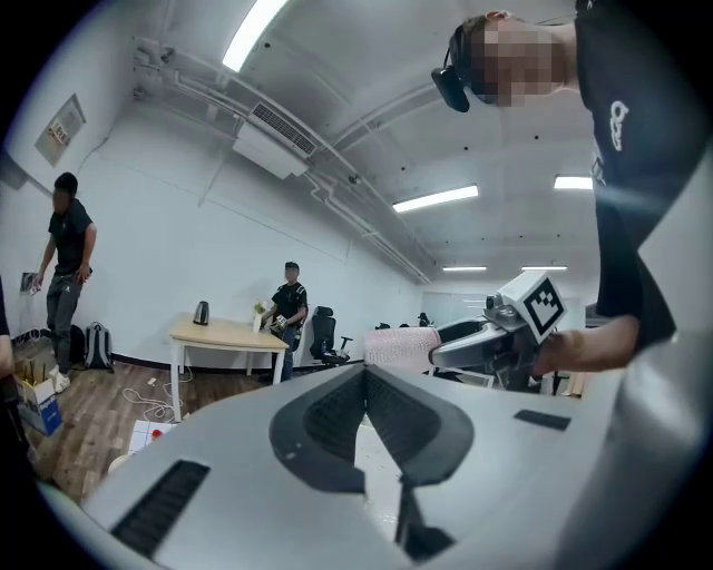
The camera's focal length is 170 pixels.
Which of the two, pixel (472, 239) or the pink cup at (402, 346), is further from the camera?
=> Pixel (472, 239) is farther.
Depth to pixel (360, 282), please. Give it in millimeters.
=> The camera is 3753 mm from pixel (360, 282).
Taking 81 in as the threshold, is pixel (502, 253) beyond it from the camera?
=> yes
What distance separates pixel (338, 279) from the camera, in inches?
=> Close to 127.9 in.
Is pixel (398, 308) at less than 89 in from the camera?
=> no
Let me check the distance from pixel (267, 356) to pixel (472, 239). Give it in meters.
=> ~5.526 m
